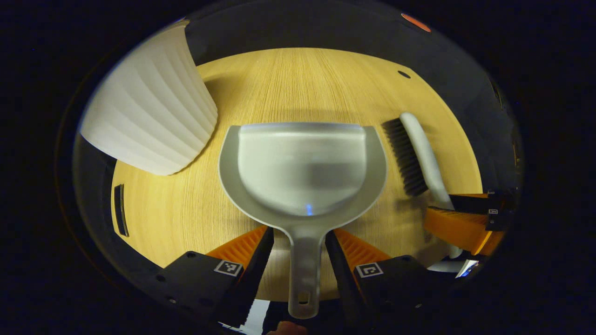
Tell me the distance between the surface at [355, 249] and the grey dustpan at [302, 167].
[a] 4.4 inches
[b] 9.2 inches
[a] 4.4 inches

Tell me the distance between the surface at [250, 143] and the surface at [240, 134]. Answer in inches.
0.7 inches.

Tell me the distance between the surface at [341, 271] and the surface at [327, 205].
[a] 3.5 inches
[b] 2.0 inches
[a] 3.5 inches

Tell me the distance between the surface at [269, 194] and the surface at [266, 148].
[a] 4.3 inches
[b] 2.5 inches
[b] 2.5 inches

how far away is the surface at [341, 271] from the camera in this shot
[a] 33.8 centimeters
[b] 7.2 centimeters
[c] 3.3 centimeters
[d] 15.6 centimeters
[b] 7.2 centimeters

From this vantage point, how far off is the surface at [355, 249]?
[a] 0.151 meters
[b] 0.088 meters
[b] 0.088 meters

